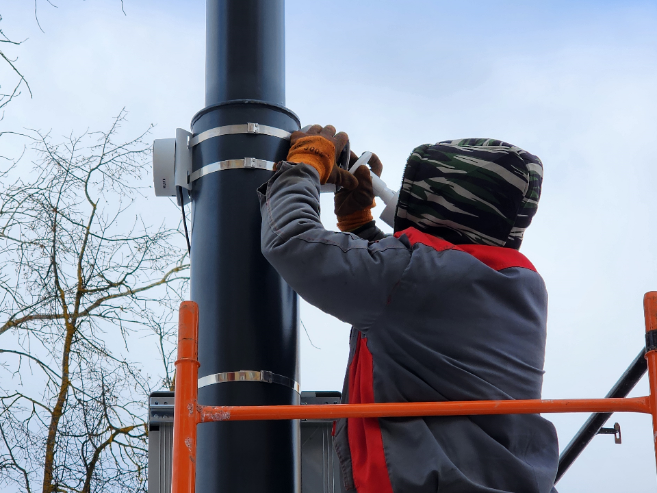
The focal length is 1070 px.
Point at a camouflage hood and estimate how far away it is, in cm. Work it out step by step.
Location: (470, 191)
Edges: (399, 192), (540, 191)
Size in pixels = sqrt((540 - 399)**2 + (192 - 191)**2) = 141 px
Real size ~ 27.2 cm
Distance = focal length * real size / size in pixels = 1070 * 27.2 / 141 = 206.4 cm
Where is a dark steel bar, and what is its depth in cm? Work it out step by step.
Location: (601, 417)
Edges: (554, 483), (645, 350)
Size in pixels = sqrt((645 - 554)**2 + (483 - 350)**2) = 161 px
Real size ~ 41.1 cm
Distance = focal length * real size / size in pixels = 1070 * 41.1 / 161 = 273.1 cm
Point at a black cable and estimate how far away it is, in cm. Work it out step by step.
Location: (184, 218)
Edges: (178, 187), (190, 259)
Size in pixels = sqrt((190 - 178)**2 + (259 - 187)**2) = 73 px
Real size ~ 15.6 cm
Distance = focal length * real size / size in pixels = 1070 * 15.6 / 73 = 228.7 cm
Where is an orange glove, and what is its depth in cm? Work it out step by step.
Location: (357, 197)
Edges: (345, 231), (373, 153)
Size in pixels = sqrt((373 - 345)**2 + (231 - 153)**2) = 83 px
Real size ~ 18.6 cm
Distance = focal length * real size / size in pixels = 1070 * 18.6 / 83 = 239.8 cm
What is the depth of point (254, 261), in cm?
214.8
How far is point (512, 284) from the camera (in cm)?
201.7
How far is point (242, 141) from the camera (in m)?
2.21
